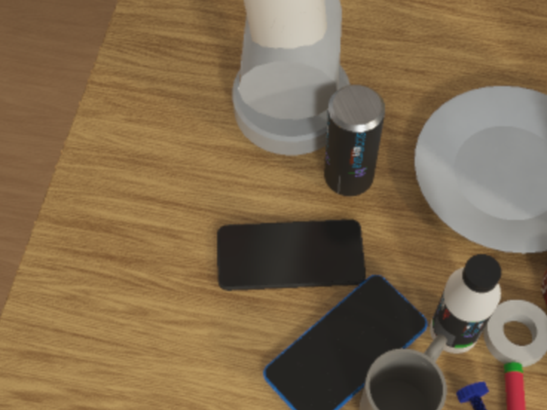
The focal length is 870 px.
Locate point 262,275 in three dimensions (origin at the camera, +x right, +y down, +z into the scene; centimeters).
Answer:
(-1.1, 7.1, 87.0)

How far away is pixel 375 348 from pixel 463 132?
26.5 cm

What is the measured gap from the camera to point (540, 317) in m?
0.83

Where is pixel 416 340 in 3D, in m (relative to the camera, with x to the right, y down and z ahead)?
(0.139, 0.131, 0.844)

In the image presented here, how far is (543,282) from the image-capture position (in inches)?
33.77

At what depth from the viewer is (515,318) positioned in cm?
84.5

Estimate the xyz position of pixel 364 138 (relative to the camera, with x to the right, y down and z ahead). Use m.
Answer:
(0.086, -0.062, 0.816)

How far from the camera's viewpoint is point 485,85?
0.98 m

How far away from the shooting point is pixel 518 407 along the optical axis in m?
0.80

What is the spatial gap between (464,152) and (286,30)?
10.20 inches

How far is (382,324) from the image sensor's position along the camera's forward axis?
0.84 meters

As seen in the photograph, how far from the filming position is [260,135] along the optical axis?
92.3 centimetres

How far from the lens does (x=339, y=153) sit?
84.6 cm

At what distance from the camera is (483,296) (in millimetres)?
731

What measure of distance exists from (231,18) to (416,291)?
1.312ft
